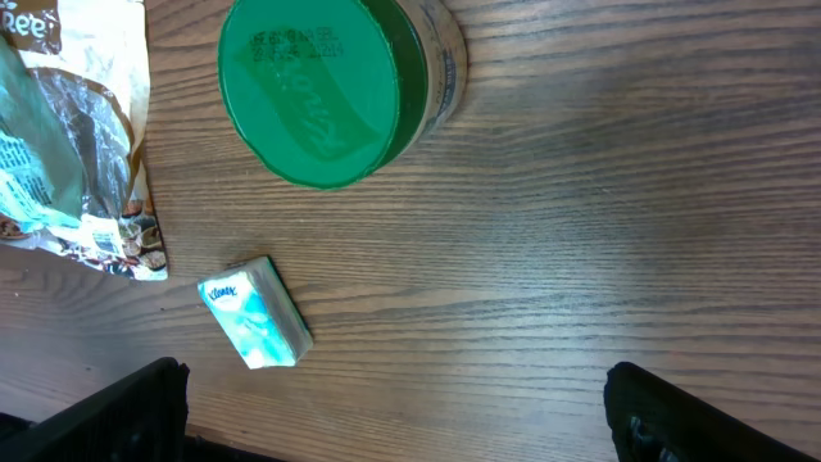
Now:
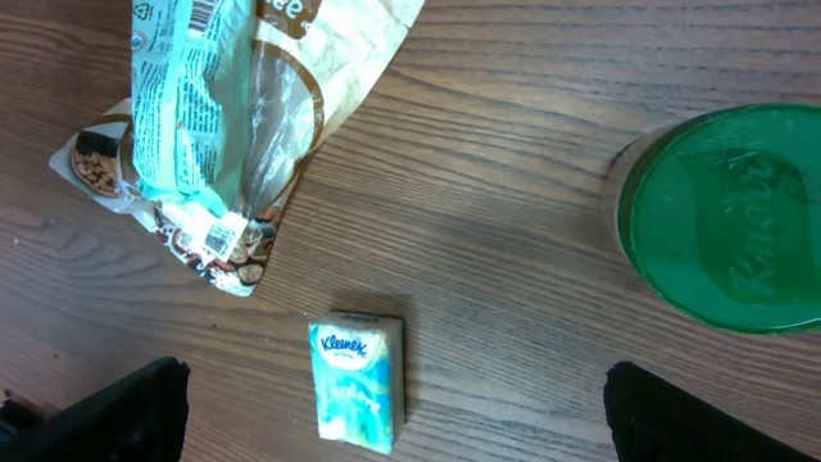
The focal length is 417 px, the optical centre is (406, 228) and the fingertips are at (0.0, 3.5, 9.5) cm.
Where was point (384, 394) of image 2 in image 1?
[267, 321]
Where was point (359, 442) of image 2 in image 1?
[275, 363]
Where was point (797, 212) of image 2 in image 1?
[321, 69]
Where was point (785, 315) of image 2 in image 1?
[362, 159]
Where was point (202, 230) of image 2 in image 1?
[90, 240]
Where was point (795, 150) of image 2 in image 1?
[289, 17]
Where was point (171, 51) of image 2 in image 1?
out of view
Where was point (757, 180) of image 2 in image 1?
[285, 54]
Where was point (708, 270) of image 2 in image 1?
[299, 142]
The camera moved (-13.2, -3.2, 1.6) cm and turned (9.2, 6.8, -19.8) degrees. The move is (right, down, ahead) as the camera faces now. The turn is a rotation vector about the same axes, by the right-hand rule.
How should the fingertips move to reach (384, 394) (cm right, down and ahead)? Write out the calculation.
In image 1: (267, 321)
Lens distortion: small
Corrected for the turn = (267, 321) rotated by (-9.2, -6.8, 19.8) degrees = (165, 332)
Disparity in x = 165 − 384 = -219 px
Pixels from centre = 165 − 406 = -241 px
Depth = (focal length × move right − pixels from centre × move ahead) / disparity = (417 × (-13.2) − (-241) × 1.6) / (-219) = (-5504.4 − (-385.6)) / (-219) = -5118.8 / (-219) = 23.4 cm
Right of the camera = (x − centre x) × depth / focal length = (384 − 406) × 23.4 / 417 = -1.2 cm
Down from the camera = (y − centre y) × depth / focal length = (394 − 228) × 23.4 / 417 = 9.3 cm
Offset = (right, down, depth) − fingertips = (-1.2, 9.3, 23.4) − (0.0, 3.5, 9.5) = (-1.2, 5.8, 13.9) cm
Is that point where the fingertips would close? no
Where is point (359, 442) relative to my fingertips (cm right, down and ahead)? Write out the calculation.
In image 1: (275, 363)
Lens distortion: small
Corrected for the turn = (275, 363) rotated by (-9.2, -6.8, 19.8) degrees = (153, 381)
Disparity in x = 153 − 359 = -206 px
Pixels from centre = 153 − 406 = -253 px
Depth = (focal length × move right − pixels from centre × move ahead) / disparity = (417 × (-13.2) − (-253) × 1.6) / (-206) = (-5504.4 − (-404.8)) / (-206) = -5099.6 / (-206) = 24.8 cm
Right of the camera = (x − centre x) × depth / focal length = (359 − 406) × 24.8 / 417 = -2.8 cm
Down from the camera = (y − centre y) × depth / focal length = (442 − 228) × 24.8 / 417 = 12.7 cm
Offset = (right, down, depth) − fingertips = (-2.8, 12.7, 24.8) − (0.0, 3.5, 9.5) = (-2.8, 9.2, 15.3) cm
Is that point where the fingertips would close? no
